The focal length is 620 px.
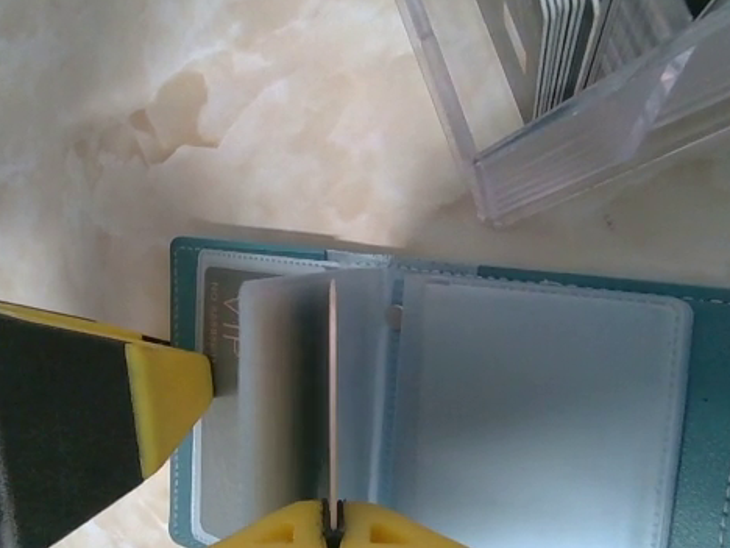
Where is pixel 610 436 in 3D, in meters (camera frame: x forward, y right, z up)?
(0.127, 0.050, -0.033)

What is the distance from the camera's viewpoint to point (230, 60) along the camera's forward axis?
189mm

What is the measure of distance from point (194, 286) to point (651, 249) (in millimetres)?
129

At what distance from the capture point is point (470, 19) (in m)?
0.147

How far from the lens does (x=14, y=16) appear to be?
0.841ft

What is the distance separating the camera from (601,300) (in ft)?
0.427

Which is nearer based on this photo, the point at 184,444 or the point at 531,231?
the point at 531,231

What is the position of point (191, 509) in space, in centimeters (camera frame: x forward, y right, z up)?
(19.2, -5.6, -7.6)

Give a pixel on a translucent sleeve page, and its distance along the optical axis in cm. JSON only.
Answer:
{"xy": [272, 394], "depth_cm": 13.6}

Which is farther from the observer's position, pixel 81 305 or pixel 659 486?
pixel 81 305

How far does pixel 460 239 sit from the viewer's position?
0.150 metres

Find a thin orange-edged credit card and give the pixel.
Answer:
(333,394)

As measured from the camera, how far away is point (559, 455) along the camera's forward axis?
132 millimetres

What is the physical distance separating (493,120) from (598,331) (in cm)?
5.3

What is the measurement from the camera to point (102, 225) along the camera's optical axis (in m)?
0.228

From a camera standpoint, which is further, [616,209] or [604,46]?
[616,209]

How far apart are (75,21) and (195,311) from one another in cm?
13.0

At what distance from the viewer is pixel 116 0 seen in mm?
218

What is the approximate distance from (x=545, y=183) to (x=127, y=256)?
0.153 meters
